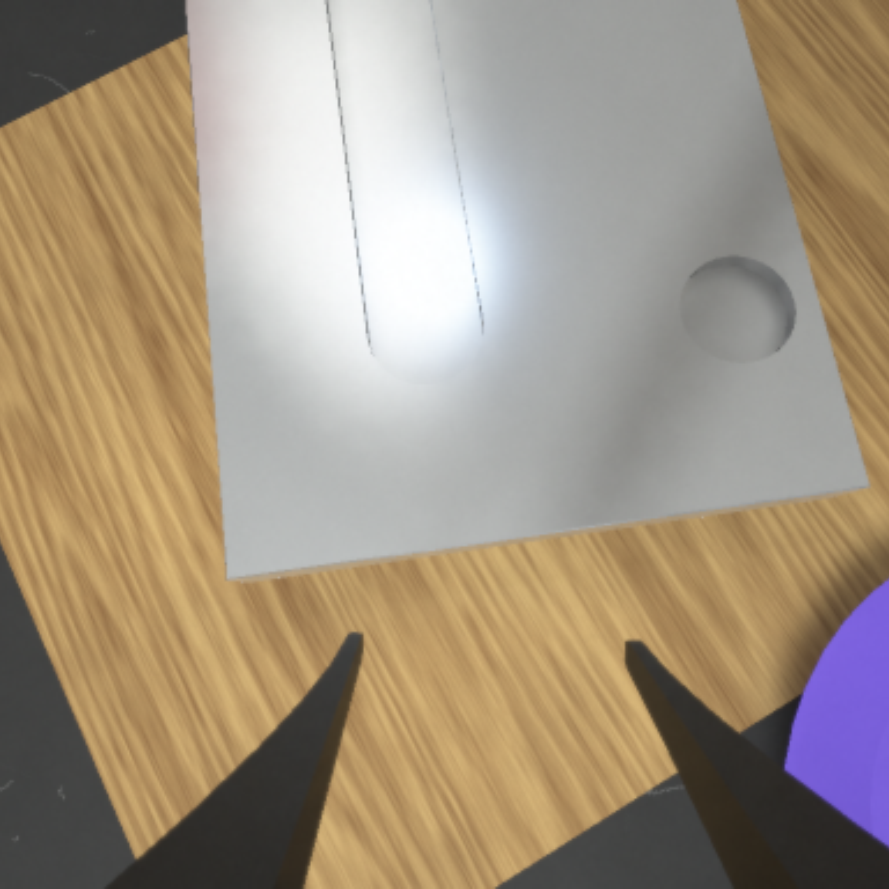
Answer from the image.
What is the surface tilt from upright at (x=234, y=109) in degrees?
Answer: 90°.
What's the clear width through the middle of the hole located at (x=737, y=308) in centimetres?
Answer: 3.0 cm.
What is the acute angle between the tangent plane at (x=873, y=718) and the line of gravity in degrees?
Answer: 69°.
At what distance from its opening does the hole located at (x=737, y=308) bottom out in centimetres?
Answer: 0.5 cm.
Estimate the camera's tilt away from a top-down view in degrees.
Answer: 12°.
